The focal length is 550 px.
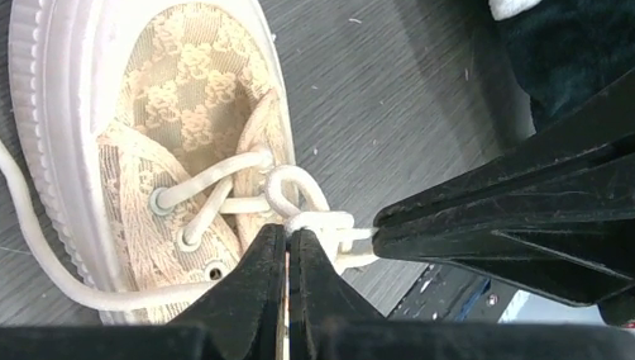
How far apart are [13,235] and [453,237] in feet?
0.488

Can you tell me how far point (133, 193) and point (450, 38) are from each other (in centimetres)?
27.3

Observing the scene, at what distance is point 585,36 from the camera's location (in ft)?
1.050

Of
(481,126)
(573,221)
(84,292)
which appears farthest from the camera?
(481,126)

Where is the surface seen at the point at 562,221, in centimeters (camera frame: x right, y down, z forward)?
(6.7, 1.1, 15.2)

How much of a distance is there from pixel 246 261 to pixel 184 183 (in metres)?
0.069

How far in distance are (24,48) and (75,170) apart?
40 millimetres

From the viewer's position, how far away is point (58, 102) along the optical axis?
156mm

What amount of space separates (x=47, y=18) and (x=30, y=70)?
0.017 metres

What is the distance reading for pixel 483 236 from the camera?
0.556 feet

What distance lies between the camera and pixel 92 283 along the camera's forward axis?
19.3 cm

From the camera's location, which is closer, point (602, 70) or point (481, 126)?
point (602, 70)

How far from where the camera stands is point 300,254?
0.117 m

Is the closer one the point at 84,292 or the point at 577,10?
the point at 84,292

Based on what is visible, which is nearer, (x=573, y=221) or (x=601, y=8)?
(x=573, y=221)

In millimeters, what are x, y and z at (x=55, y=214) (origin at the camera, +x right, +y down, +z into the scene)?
(-88, 12, 179)

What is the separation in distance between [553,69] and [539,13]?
3.5 cm

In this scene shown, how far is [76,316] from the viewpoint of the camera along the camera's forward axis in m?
0.206

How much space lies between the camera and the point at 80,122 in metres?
0.155

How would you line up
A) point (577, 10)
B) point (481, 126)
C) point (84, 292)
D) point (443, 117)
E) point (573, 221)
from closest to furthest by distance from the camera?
1. point (573, 221)
2. point (84, 292)
3. point (577, 10)
4. point (443, 117)
5. point (481, 126)

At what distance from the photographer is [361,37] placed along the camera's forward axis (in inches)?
12.05

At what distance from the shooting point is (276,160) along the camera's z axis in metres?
0.210

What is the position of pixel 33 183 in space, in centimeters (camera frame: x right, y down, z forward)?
(-9.6, 0.1, 18.0)
